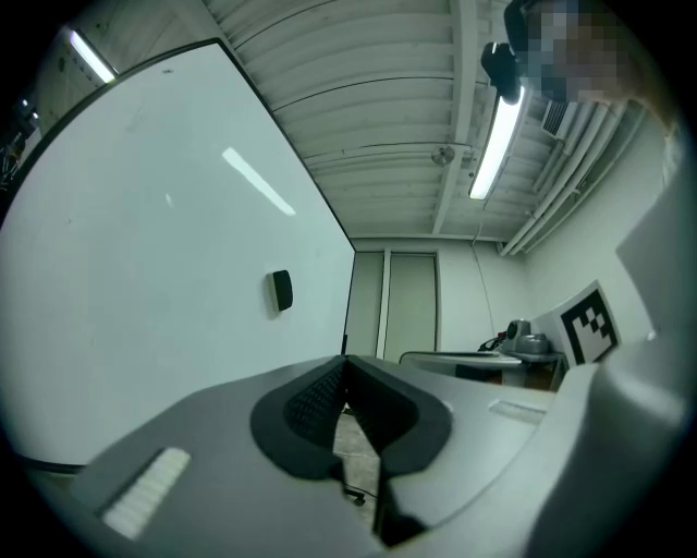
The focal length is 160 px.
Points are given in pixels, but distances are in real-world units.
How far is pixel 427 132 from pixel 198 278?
1.760 m

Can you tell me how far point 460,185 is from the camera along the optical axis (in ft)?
4.732

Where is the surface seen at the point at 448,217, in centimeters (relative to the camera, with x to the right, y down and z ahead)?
(131.1, -79.3, 190.3)

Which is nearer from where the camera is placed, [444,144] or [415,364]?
[415,364]

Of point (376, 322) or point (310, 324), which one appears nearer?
point (310, 324)

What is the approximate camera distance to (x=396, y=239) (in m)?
2.335

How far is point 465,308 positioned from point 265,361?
7.036 ft

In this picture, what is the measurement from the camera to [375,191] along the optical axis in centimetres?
178.4

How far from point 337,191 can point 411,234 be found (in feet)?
3.739

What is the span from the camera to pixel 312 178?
0.536 meters

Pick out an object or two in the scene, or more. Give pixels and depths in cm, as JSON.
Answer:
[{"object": "eraser", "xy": [282, 291], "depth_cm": 39.4}]

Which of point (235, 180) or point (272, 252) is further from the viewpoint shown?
point (272, 252)

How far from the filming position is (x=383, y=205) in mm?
1969

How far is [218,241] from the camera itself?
0.837 ft

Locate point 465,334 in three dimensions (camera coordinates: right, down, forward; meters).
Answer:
(1.377, 0.665, 1.642)

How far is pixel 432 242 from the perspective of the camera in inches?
85.26

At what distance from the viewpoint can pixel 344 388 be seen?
9.8 cm

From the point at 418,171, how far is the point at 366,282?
150.7 cm
